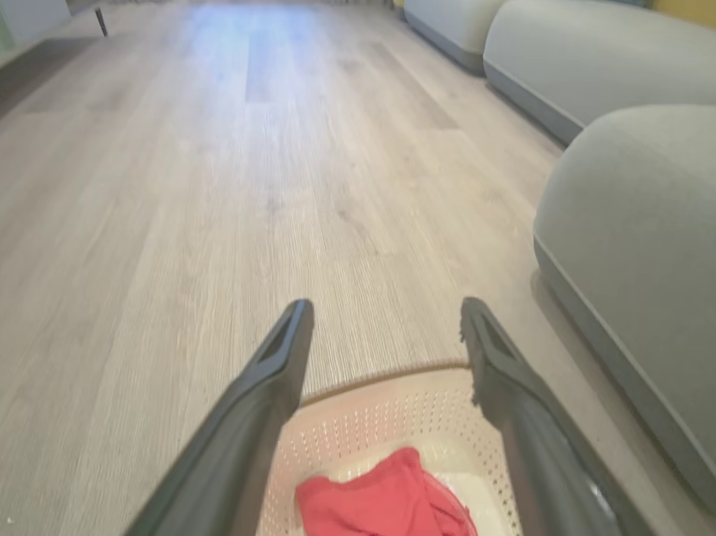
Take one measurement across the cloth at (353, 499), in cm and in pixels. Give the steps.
Real span ≈ 17.9 cm
Edges: (297, 499), (457, 499)
Apparent span = 457 - 297 = 160 px
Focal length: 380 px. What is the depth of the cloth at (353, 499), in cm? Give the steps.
Distance from the camera = focal length · real span / apparent span = 380 · 17.9 / 160 = 42.5 cm
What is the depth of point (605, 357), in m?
0.550
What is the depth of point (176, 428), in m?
0.506
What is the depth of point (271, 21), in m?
2.388
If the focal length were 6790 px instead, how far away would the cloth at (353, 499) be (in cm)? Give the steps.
Distance from the camera = focal length · real span / apparent span = 6790 · 17.9 / 160 = 759.6 cm
